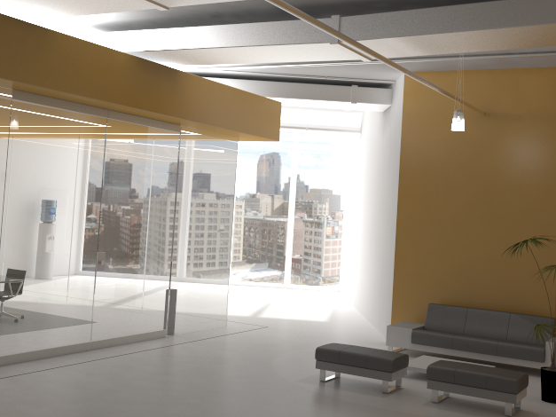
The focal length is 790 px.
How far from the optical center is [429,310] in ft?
40.9

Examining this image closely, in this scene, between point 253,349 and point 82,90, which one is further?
point 253,349

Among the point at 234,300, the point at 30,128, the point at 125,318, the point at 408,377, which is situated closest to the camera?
the point at 30,128

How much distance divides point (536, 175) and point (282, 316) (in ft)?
19.0

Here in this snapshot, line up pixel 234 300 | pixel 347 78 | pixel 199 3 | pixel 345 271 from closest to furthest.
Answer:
pixel 199 3 < pixel 347 78 < pixel 234 300 < pixel 345 271

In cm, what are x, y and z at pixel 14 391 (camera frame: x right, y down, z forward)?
(-273, 189, 815)

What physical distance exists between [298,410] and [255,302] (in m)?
9.23

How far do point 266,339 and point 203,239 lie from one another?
74.7 inches

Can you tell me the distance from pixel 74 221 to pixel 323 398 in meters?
3.98

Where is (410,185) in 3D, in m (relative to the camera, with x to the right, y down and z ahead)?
(2.18, -0.38, 13.08)

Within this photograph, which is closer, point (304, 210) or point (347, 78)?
point (347, 78)

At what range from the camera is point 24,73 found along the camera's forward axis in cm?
869

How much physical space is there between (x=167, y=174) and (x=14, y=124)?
3110 mm

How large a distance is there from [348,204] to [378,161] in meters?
4.92

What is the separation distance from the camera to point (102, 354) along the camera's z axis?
34.3 feet

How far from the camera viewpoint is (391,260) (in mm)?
13445

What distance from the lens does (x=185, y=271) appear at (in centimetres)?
1254

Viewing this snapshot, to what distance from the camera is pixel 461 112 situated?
34.6 ft

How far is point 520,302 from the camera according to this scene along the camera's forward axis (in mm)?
12190

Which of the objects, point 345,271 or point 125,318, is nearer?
point 125,318

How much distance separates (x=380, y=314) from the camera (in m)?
14.2

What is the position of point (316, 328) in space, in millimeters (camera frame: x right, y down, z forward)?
(675, 2138, 14191)

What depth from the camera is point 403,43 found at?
8.93 m
